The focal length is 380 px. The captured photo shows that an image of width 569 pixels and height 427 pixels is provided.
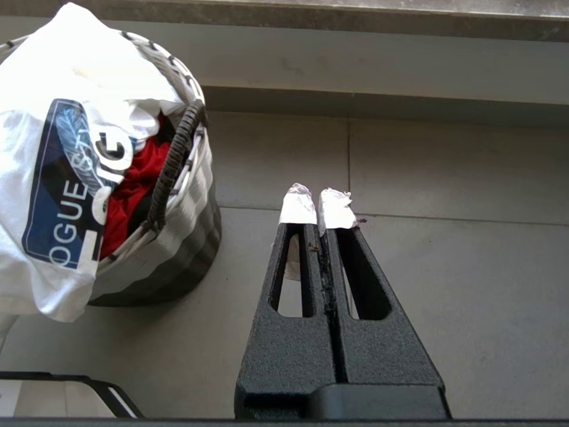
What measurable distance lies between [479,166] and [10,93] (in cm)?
79.1

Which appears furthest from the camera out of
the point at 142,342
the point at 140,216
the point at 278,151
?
the point at 278,151

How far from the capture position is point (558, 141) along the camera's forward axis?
81.9 cm

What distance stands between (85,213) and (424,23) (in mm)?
579

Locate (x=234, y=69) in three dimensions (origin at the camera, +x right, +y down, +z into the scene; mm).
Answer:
(-97, -280, 752)

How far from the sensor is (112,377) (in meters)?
0.64

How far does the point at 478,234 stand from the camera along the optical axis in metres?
0.74

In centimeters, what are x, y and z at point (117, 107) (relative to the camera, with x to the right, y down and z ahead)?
(-16.5, -10.4, 38.2)

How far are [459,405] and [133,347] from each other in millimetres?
549

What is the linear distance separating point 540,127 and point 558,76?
142 mm

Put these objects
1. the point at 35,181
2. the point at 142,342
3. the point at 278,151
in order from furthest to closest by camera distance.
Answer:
the point at 278,151 > the point at 142,342 > the point at 35,181

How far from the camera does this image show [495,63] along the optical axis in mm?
699

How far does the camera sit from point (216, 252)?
0.71 metres

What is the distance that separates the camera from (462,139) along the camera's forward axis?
2.701 feet

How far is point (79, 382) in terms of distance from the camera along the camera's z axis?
1.334 feet

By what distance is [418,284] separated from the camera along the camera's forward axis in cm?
70.0

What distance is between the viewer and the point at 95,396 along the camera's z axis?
1.316ft

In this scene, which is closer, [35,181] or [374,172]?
[35,181]

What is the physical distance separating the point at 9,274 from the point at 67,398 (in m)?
0.17

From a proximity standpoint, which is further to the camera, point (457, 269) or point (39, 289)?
point (457, 269)

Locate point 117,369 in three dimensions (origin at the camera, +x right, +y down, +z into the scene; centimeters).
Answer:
(-28.1, 26.2, 64.8)

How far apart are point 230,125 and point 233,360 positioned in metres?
0.48
